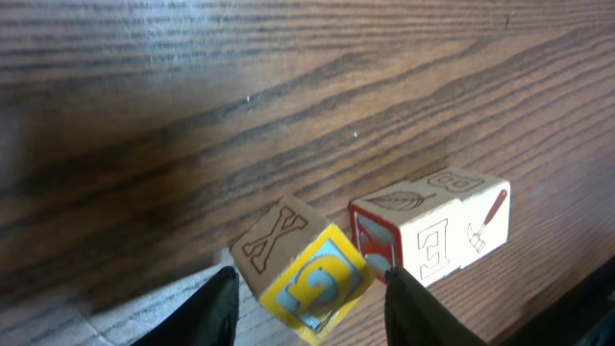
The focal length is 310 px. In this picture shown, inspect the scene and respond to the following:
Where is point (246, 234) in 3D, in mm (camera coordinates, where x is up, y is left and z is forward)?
(-21, 21, 107)

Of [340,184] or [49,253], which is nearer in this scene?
[49,253]

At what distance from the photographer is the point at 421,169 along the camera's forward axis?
0.471 ft

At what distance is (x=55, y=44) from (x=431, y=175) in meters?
0.14

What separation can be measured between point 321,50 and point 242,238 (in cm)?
7.0

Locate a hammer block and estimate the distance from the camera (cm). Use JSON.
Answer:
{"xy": [480, 220], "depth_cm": 12.3}

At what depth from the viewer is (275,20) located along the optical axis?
9.7cm

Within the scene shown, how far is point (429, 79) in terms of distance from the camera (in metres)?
0.13

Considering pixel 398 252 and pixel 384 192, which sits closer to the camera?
pixel 398 252

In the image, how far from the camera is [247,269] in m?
0.09

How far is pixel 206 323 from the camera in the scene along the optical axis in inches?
2.46

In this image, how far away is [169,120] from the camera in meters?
0.09

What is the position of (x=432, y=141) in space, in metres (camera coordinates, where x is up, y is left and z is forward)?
(0.015, -0.057, 0.143)

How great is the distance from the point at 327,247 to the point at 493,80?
128 millimetres

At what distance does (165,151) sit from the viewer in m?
0.09

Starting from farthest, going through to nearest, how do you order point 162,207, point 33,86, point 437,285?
point 437,285
point 162,207
point 33,86

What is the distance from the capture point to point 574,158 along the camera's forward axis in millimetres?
214

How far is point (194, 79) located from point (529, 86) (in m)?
0.17
